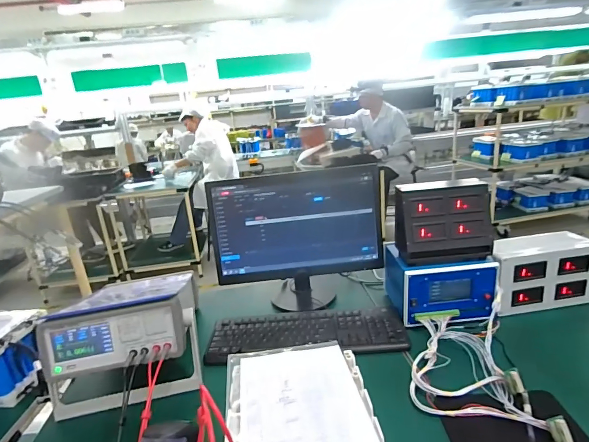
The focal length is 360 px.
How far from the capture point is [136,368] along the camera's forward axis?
58.1cm

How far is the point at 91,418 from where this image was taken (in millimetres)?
660

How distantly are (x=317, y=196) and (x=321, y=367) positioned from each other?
0.492 m

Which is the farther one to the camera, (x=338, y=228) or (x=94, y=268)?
(x=94, y=268)

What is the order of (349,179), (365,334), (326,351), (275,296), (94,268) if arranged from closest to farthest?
1. (326,351)
2. (365,334)
3. (349,179)
4. (275,296)
5. (94,268)

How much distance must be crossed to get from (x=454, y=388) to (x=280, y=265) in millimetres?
477

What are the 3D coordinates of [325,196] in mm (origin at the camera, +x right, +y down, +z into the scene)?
(77, -62, 905)

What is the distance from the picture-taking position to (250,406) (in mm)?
442

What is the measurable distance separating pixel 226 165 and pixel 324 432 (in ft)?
8.667

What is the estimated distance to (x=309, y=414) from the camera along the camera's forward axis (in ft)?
1.391

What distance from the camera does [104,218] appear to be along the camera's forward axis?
2.578m

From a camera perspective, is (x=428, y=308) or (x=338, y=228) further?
(x=338, y=228)

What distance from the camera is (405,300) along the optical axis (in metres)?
0.788

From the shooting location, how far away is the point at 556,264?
786mm

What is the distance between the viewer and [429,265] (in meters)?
0.794

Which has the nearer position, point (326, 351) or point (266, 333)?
point (326, 351)

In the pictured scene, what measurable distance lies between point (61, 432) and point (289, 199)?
2.142 feet

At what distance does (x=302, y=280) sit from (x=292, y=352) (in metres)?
0.440

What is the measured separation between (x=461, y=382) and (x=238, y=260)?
0.559 metres

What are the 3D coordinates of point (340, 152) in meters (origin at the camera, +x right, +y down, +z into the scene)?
(0.357, -0.535, 2.789)

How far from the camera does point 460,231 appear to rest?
0.779 metres

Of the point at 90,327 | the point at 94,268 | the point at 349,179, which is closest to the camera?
the point at 90,327

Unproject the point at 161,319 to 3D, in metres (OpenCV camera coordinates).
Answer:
(-0.239, 0.177, 0.644)
